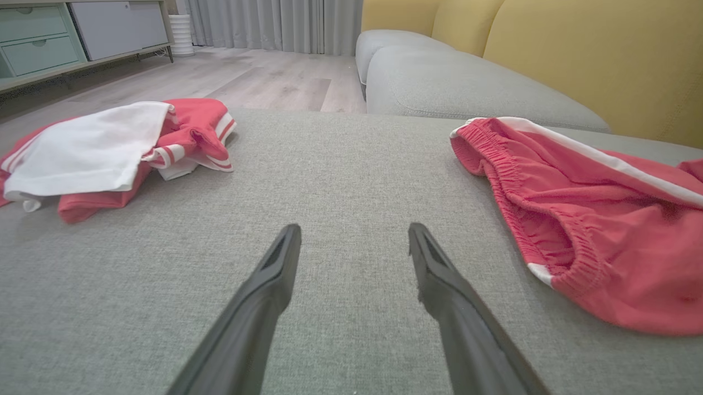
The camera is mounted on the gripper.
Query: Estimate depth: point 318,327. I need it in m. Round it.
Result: 0.14m.
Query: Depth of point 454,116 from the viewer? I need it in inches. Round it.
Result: 24in.
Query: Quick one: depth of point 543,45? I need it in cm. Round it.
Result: 101cm.
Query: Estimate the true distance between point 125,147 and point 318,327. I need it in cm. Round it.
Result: 21cm.
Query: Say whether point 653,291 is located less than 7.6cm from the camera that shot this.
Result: No.
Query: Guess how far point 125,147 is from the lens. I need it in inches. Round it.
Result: 9in.
